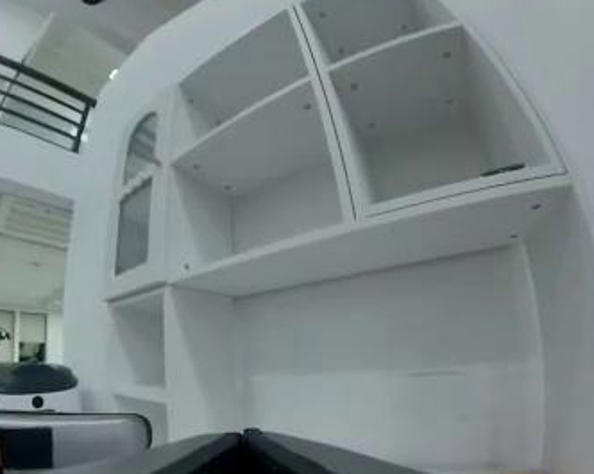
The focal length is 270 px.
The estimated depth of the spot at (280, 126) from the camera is seventy-two centimetres.
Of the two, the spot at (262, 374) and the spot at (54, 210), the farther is the spot at (54, 210).
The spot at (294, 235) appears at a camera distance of eighty-three centimetres.
